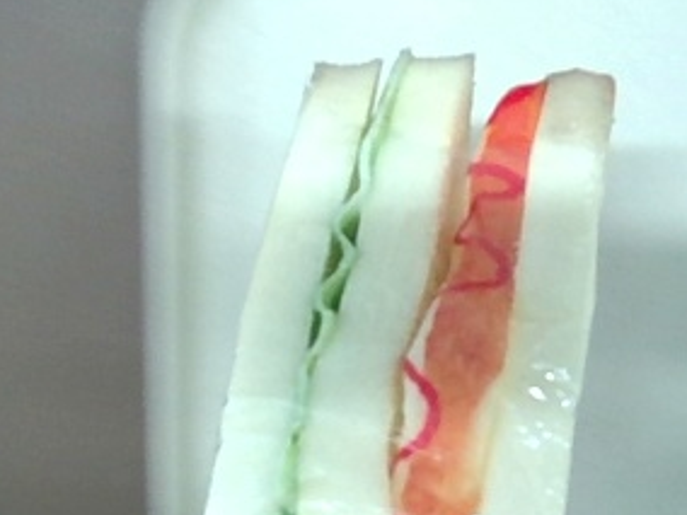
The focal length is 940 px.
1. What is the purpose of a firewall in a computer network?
A firewall monitors network traffic and blocks connections that are not permitted by its security rules.
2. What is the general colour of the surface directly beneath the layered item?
White or pale
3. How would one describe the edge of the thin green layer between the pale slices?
The edge of the green layer is wavy and ruffled.
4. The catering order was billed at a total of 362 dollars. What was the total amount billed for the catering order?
The catering order was billed at 362 dollars.
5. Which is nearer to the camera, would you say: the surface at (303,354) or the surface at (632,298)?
The surface at (303,354), I think.
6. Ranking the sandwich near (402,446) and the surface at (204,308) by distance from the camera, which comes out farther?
The surface at (204,308), I'd say.
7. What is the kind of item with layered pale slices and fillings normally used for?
Eating as food
